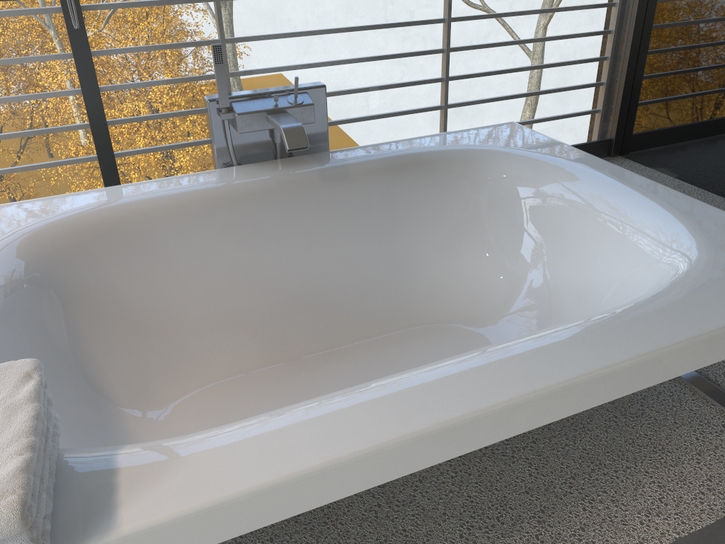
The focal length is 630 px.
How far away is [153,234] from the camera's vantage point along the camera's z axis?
1.82 metres

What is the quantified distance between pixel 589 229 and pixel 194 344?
1.21m

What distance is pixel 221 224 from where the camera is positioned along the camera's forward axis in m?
1.89

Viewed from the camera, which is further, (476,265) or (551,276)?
(476,265)

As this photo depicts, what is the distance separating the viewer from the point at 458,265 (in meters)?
2.12

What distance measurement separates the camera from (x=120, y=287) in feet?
5.84

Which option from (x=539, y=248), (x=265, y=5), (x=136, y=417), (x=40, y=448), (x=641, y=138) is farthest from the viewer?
(x=265, y=5)

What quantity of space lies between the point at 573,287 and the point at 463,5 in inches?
122

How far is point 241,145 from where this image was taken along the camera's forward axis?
6.80 feet

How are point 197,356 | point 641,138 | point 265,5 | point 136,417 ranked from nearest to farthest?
point 136,417
point 197,356
point 641,138
point 265,5

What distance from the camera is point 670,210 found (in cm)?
166

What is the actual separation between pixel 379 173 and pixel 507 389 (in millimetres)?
1149

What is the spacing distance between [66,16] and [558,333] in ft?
6.46

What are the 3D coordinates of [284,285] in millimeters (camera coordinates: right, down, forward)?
(-245, 61, 1970)

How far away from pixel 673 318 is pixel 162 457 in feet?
3.15

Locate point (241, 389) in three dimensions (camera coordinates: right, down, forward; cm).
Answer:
(-35, 35, 180)

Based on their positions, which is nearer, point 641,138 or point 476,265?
point 476,265

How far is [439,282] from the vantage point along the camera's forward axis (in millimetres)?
2115

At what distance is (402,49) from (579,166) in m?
2.52

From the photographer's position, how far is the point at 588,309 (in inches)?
70.3

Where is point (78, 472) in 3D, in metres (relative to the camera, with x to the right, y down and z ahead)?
(-0.41, 0.30, 0.91)

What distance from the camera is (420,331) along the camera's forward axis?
79.7 inches

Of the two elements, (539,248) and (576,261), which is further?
(539,248)
